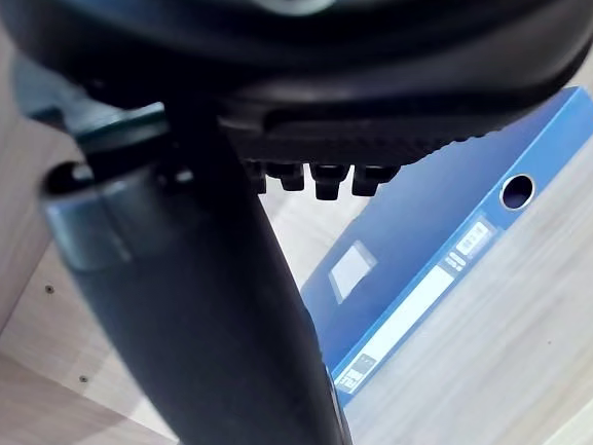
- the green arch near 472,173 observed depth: no green arch in this image
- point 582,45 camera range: 5 centimeters
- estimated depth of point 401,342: 25 centimeters
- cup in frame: no
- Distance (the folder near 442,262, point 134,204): 23 centimeters
